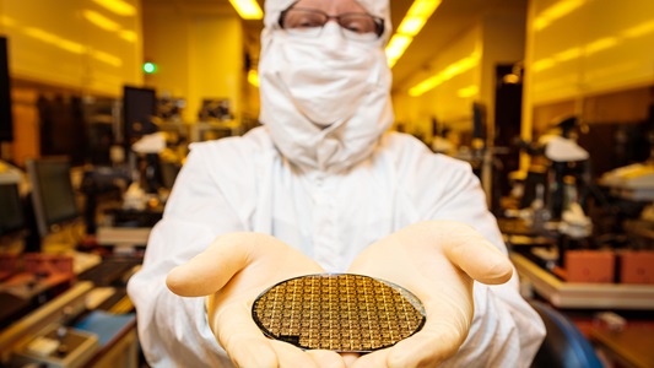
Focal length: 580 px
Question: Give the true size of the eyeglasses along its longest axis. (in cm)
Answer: It's 11.9 cm long.

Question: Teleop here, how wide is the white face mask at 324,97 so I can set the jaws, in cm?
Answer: I'd estimate 18.4 cm.

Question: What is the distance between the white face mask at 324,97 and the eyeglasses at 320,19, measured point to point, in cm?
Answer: Somewhere around 9.1 cm.

